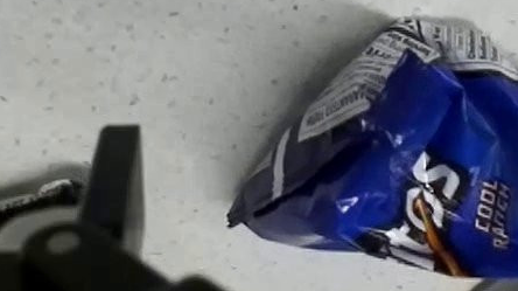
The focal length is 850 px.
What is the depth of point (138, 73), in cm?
29.5
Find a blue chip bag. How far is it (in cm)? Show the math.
Location: (428, 171)
Endpoints: (423, 266), (468, 24)
Apparent size = sqrt((468 - 423)^2 + (266 - 24)^2) = 246 px
Real size ≈ 7.8 cm
Distance from the camera = focal length * real size / apparent size = 850 * 7.8 / 246 = 27.0 cm
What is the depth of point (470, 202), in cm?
27.7
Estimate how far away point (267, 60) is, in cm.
29.2
